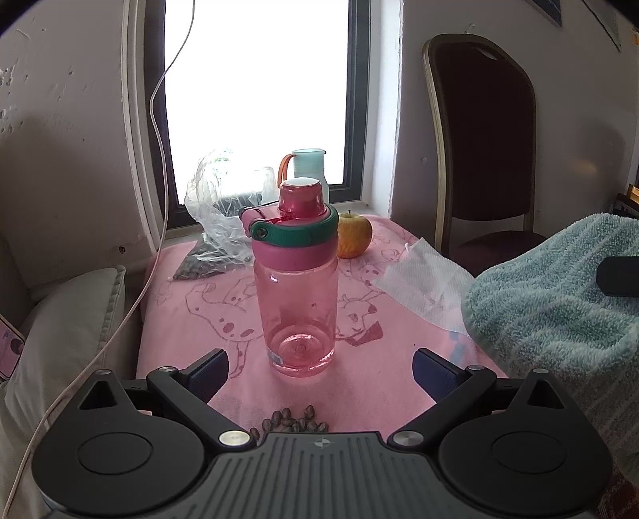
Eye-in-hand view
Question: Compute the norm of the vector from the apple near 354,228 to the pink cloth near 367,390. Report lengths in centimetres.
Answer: Looks like 26.3 cm.

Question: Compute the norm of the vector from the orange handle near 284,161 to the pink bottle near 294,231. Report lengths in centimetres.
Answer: Looks like 29.1 cm.

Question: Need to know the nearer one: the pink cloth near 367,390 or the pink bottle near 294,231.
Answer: The pink bottle is closer.

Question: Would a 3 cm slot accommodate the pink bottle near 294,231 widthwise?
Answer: No.

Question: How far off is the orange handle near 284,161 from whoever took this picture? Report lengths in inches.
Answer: 17.3 in from the camera.

